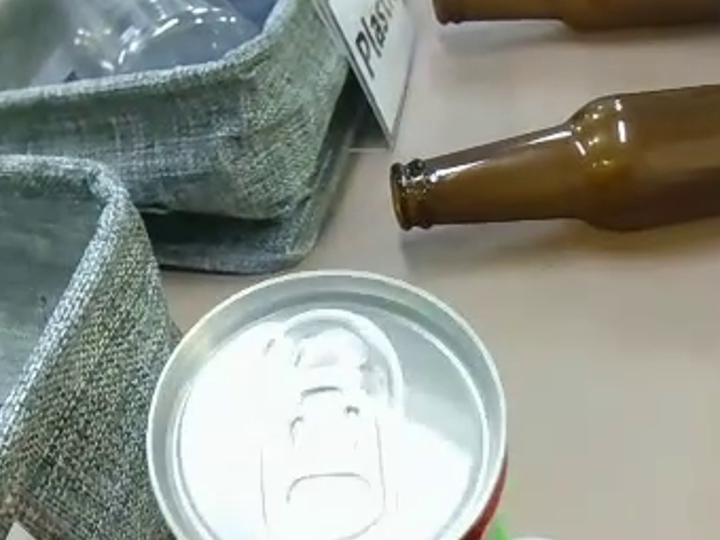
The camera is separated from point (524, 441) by 242 millimeters.
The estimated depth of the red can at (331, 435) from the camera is 118 millimeters.
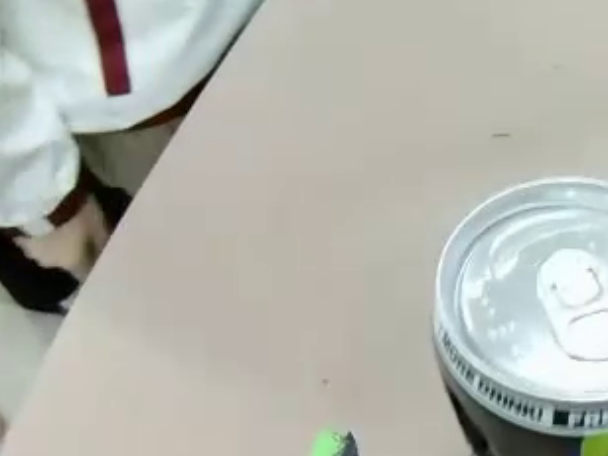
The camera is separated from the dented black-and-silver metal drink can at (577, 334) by 121 millimeters.
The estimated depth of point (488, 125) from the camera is 334 millimeters.
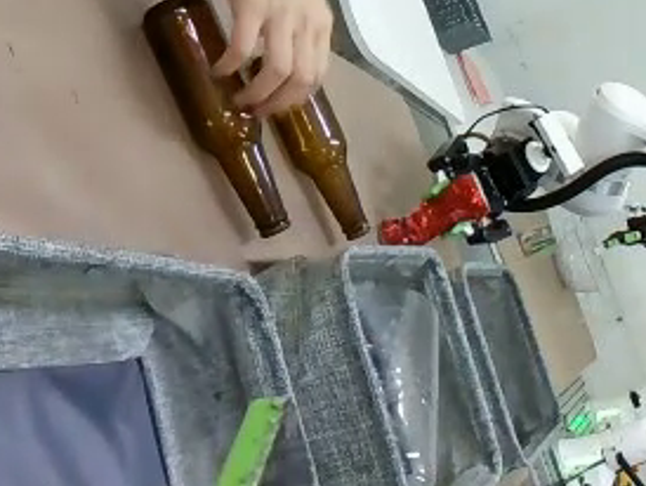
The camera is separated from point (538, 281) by 2336 millimeters.
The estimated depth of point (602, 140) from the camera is 1026 millimeters.
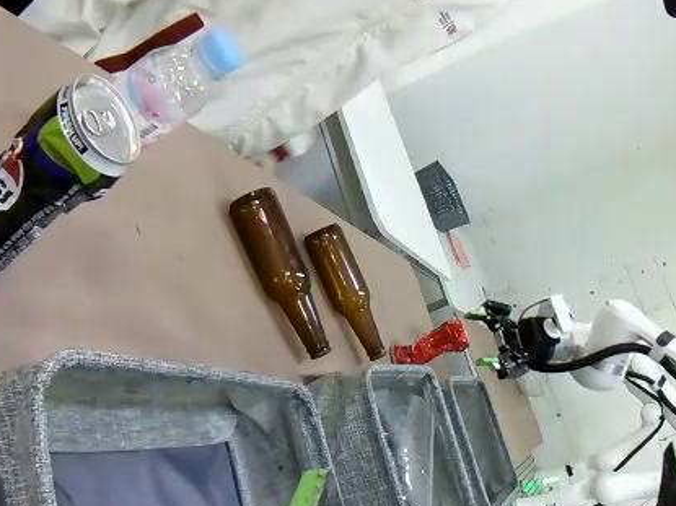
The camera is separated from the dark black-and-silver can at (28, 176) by 272 millimeters.
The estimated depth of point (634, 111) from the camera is 2827 millimeters.
